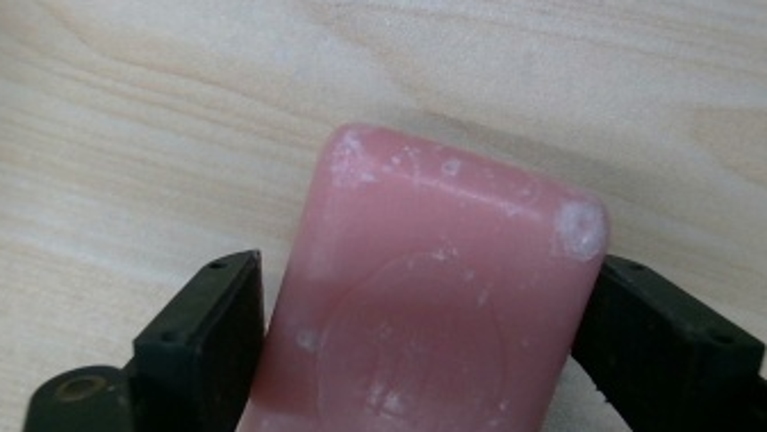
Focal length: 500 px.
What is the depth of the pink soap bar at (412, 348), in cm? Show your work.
Actual size ≈ 4.4 cm
Edge pixels: (277, 309), (552, 390)
Apparent size = sqrt((552 - 277)^2 + (390 - 309)^2) = 287 px
Depth = focal length * actual size / apparent size = 500 * 4.4 / 287 = 7.7 cm
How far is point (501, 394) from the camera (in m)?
0.074
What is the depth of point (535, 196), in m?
0.070
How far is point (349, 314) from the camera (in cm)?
7.4
